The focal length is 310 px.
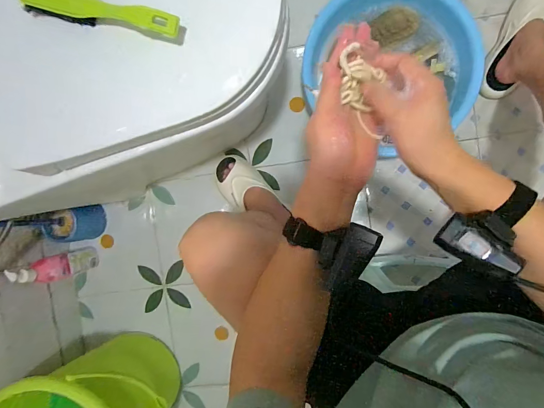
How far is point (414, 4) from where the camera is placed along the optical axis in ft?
2.033

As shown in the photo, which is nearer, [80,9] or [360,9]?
[80,9]

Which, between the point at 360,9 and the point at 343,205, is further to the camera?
the point at 360,9

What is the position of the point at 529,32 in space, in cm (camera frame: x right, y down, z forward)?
(56.4, -37.5, 61.5)

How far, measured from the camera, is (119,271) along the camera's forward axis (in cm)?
96.4

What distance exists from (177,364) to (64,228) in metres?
0.494

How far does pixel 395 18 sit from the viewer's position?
646 mm

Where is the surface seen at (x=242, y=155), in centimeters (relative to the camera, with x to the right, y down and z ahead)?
(-7.6, -13.3, 86.2)

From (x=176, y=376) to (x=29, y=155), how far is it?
0.689 m

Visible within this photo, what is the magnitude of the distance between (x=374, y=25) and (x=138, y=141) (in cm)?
55.1

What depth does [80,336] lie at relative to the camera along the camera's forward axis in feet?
3.192

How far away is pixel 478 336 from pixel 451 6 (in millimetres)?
631

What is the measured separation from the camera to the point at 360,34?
0.332 metres

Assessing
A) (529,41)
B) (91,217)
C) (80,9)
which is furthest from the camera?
(91,217)

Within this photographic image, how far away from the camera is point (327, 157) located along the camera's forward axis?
30.3 cm

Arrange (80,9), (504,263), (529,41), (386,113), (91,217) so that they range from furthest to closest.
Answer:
(91,217) → (529,41) → (80,9) → (386,113) → (504,263)

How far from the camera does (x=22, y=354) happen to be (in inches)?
33.64

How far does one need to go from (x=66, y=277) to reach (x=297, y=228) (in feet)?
2.669

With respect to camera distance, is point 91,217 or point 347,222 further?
point 91,217

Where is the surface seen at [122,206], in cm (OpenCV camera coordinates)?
(-41.3, 0.6, 91.7)

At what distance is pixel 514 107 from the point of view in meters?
0.657

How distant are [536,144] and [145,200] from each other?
0.988 m

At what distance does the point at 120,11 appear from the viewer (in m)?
0.379
